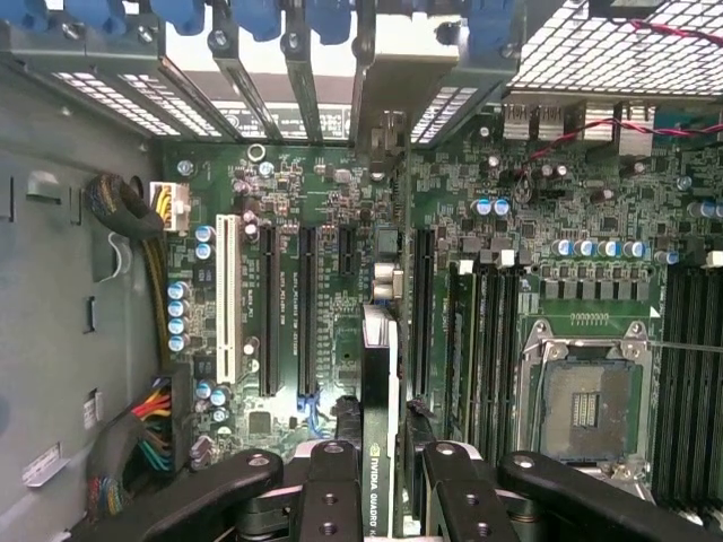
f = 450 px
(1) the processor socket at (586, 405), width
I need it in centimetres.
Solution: Best guess: 7.7 centimetres.
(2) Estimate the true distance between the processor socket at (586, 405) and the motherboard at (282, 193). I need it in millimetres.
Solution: That's roughly 207 millimetres.
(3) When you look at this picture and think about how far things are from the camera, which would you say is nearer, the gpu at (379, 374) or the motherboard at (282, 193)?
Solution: The gpu, I think.
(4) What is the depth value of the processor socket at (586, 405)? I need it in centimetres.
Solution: Roughly 25.0 centimetres from the viewpoint.
